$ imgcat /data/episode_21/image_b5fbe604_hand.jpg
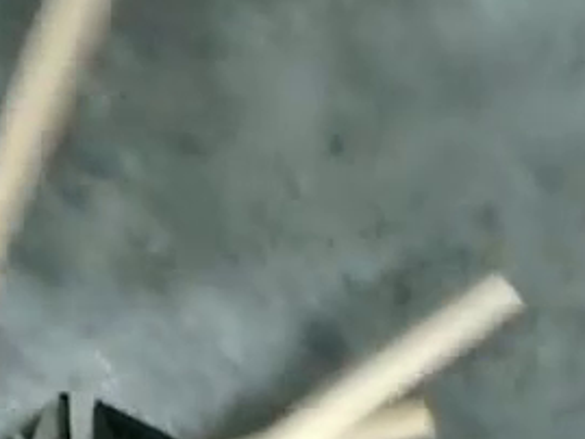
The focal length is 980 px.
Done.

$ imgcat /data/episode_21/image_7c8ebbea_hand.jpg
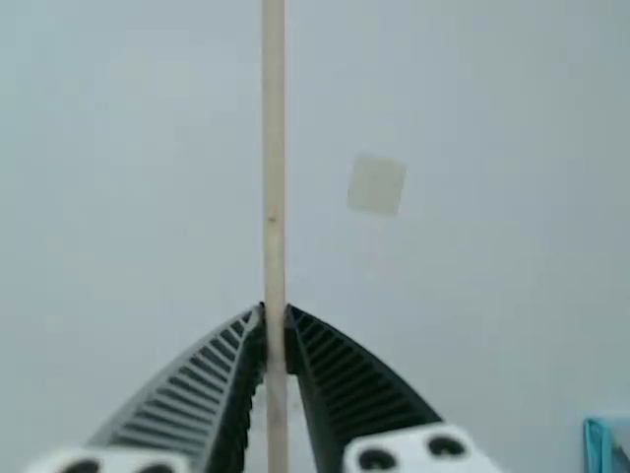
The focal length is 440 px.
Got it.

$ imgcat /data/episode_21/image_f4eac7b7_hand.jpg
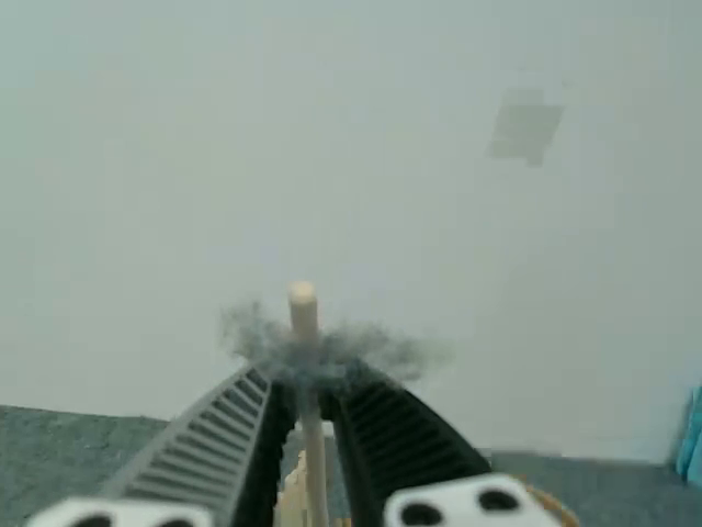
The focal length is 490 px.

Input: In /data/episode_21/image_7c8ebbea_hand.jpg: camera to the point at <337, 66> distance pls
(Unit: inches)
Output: 14
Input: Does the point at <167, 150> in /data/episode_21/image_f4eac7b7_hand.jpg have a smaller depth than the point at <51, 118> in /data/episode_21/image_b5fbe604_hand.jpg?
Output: no
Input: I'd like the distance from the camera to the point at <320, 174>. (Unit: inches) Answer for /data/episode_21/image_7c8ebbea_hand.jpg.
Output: 14
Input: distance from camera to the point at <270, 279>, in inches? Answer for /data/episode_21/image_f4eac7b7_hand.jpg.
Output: 17
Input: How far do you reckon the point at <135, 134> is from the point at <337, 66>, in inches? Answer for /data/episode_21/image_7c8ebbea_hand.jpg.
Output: 7
